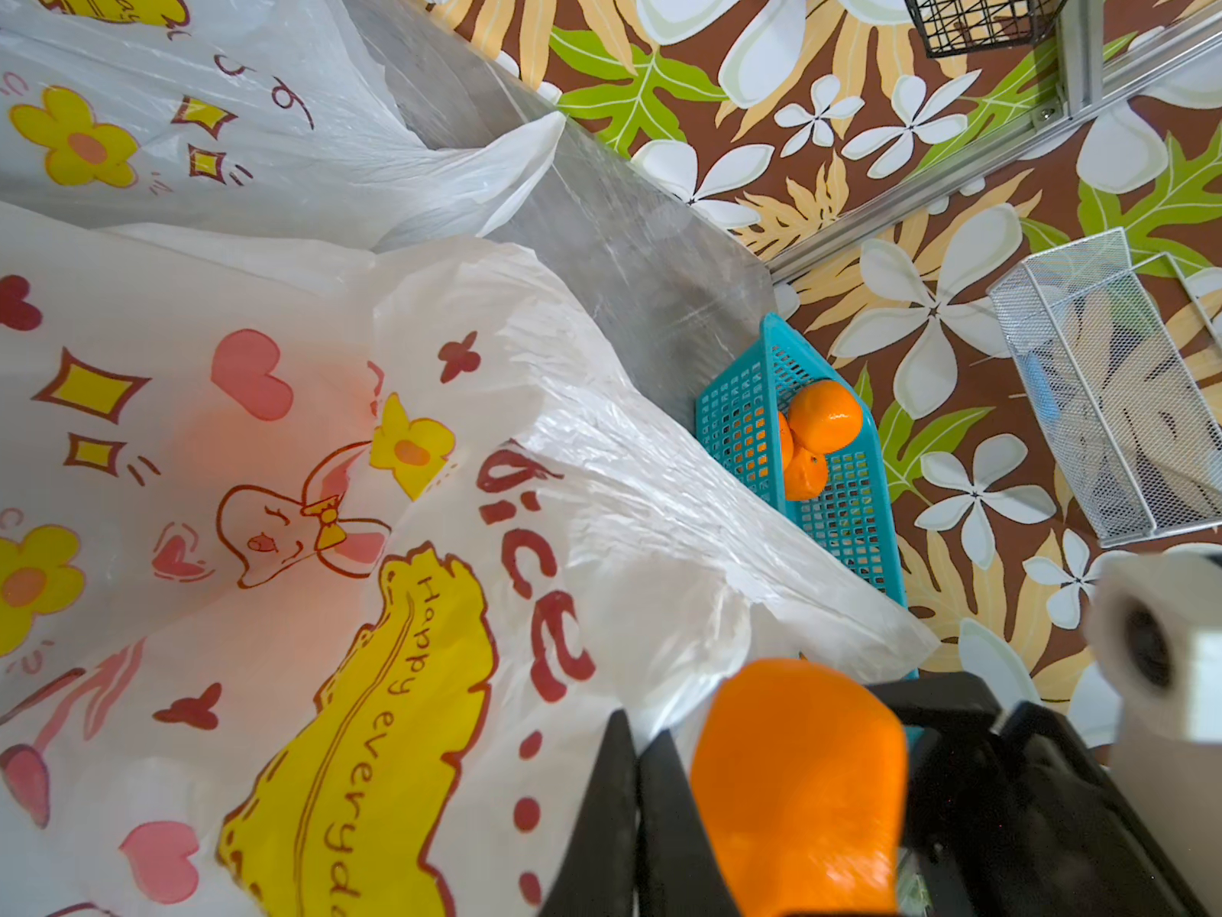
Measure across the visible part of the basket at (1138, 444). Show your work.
Real size ~ 29.2 cm
Edges: (1061, 246), (1210, 526)
Size in pixels = sqrt((1210 - 1061)**2 + (526 - 246)**2) = 317 px
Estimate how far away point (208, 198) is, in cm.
24.0
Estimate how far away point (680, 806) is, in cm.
7.0
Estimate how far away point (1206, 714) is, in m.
0.11
